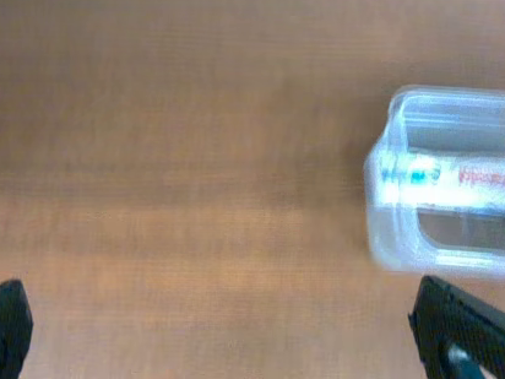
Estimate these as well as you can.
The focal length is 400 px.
[request] Along the line the hand is pointing, how far ahead of the fingertips does the container at pixel (449,122) lie?
[reply] Around 0.245 m to go.
[request] Determine whether the container at pixel (449,122) is positioned to the right of the gripper in the frame. Yes or no?
[reply] Yes.
